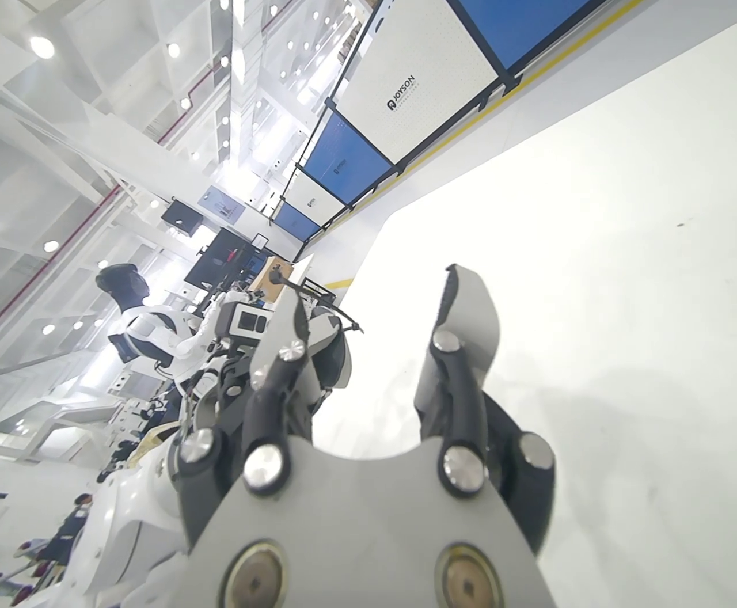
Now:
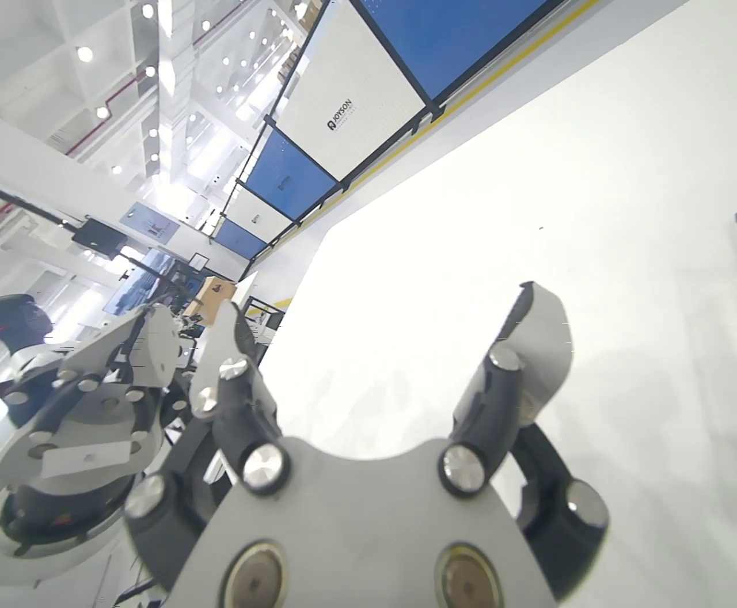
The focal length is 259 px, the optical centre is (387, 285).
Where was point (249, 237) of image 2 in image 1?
[304, 220]
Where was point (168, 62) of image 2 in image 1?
[239, 51]
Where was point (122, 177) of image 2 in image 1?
[200, 163]
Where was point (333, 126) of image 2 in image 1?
[392, 106]
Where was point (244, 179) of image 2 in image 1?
[303, 164]
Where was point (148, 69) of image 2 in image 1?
[223, 59]
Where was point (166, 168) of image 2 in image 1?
[235, 154]
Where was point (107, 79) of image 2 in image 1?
[189, 69]
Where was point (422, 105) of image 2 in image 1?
[495, 76]
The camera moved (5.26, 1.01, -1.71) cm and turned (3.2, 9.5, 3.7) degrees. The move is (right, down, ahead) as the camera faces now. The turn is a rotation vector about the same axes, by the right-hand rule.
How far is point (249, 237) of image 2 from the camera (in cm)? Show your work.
Same point in image 1: (304, 220)
Lens distortion: small
Corrected for the turn = (304, 220) rotated by (-3.2, -9.5, -3.7) degrees = (251, 238)
Shift in x = 251 - 249 = 2 px, too small to triangulate
Depth: about 428.2 cm
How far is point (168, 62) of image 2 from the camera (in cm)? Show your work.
Same point in image 1: (239, 51)
Lens distortion: small
Corrected for the turn = (239, 51) rotated by (-3.2, -9.5, -3.7) degrees = (169, 62)
Shift in x = 169 - 168 = 1 px, too small to triangulate
Depth: about 369.1 cm
